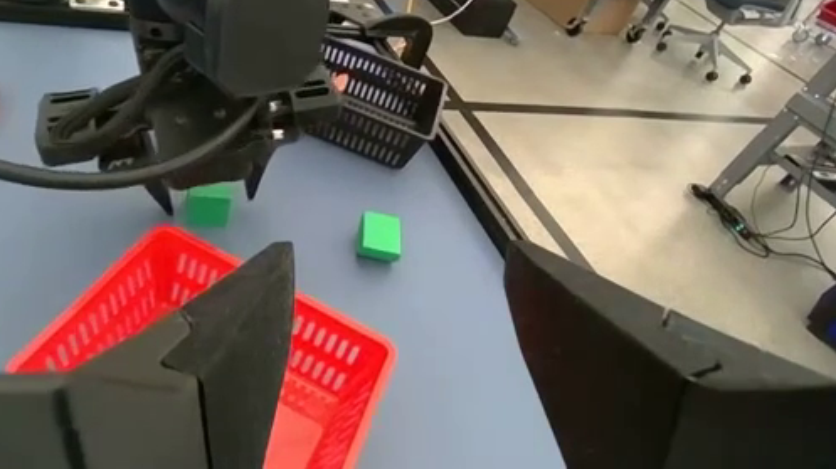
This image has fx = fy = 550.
* **required vertical end effector shift to the red tray @ <342, 357>, wrist frame:** 14.9 cm down
* **distance from fingertips to the green block @ <380, 226>:** 29.8 cm
* **the red tray @ <342, 357> left or right of hand:** left
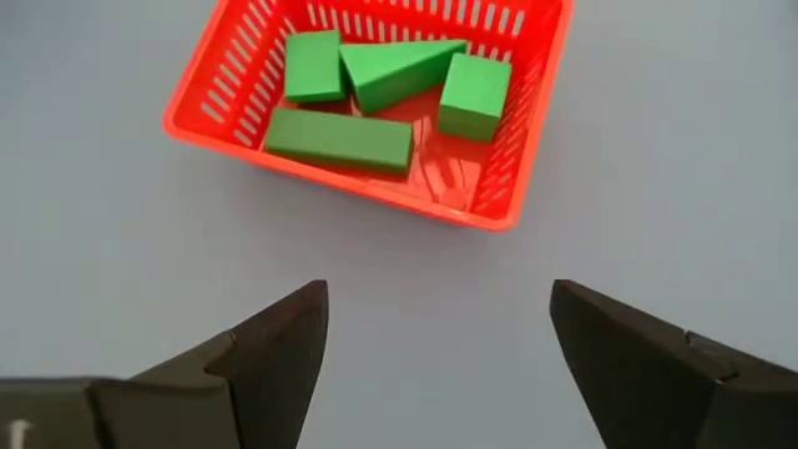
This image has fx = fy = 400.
* **required vertical end effector shift to the block @ <394, 69>, wrist frame:** 5.9 cm up
* **the block @ <394, 69> left or right of hand:** left
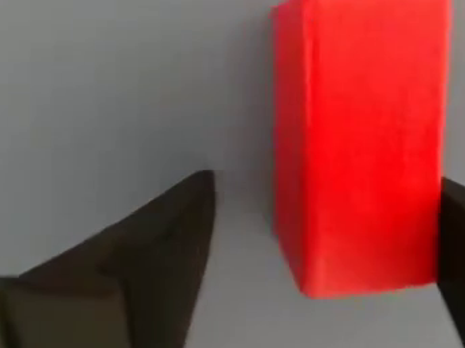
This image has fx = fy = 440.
* **required vertical end effector shift to the red block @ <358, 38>, wrist frame:** 4.1 cm up
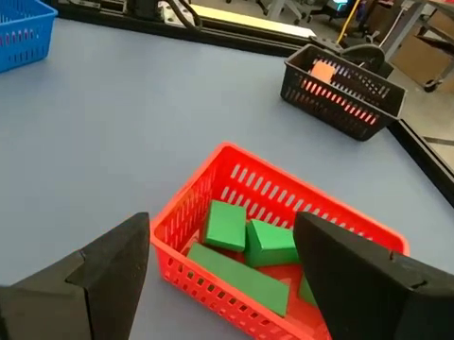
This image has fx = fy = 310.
* **required vertical end effector shift to the block @ <259, 286>, wrist frame:** 9.1 cm down
